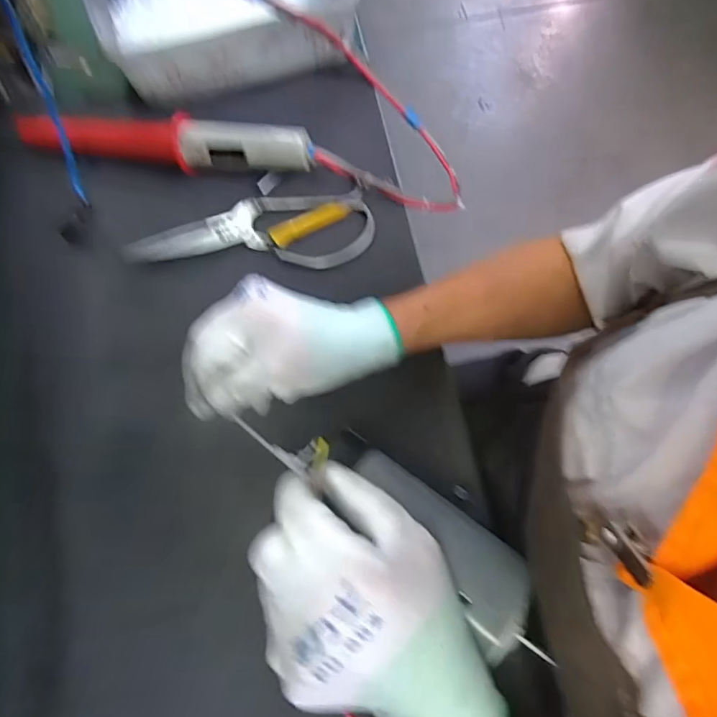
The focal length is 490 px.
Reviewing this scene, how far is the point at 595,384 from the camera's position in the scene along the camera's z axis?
8.82 inches

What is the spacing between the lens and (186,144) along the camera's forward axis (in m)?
0.42

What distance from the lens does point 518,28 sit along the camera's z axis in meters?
1.40

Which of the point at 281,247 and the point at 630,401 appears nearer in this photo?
the point at 630,401

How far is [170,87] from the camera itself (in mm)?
441

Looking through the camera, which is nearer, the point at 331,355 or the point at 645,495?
the point at 645,495

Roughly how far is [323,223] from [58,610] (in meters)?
0.35

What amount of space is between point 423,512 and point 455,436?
0.09 metres

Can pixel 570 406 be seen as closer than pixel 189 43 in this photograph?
Yes

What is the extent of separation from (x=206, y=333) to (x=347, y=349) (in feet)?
0.31

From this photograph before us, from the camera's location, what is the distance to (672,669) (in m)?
0.16

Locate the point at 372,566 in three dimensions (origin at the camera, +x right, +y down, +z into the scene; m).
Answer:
(0.008, 0.097, 0.234)

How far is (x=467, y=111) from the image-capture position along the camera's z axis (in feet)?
4.55

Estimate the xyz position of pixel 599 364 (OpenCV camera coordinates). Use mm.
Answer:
(115, 3, 224)

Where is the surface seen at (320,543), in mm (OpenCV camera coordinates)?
(-17, 87, 238)

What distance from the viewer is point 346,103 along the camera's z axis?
47.9 centimetres

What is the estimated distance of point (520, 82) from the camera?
1368mm

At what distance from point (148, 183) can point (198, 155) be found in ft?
0.18

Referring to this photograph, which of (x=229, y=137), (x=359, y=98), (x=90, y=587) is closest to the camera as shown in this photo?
(x=90, y=587)

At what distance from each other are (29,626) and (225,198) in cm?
34.8

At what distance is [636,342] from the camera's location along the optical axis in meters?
0.21

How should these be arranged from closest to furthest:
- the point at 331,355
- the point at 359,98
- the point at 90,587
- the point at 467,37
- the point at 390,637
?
1. the point at 390,637
2. the point at 331,355
3. the point at 90,587
4. the point at 359,98
5. the point at 467,37

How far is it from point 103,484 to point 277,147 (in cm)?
30.9
